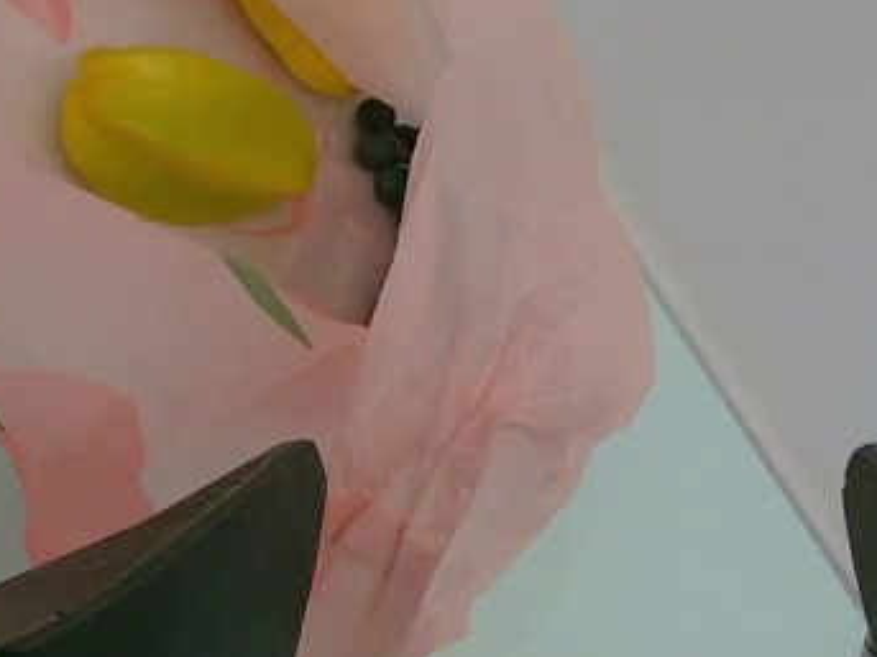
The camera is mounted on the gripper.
Give the horizontal offset in the image from the fingertips to the yellow fruit at pixel 187,134. (in centimeters) That's 13 centimetres left.
Would moving the gripper 40 centimetres in its pointing direction leave it still before the yellow fruit at pixel 187,134? no
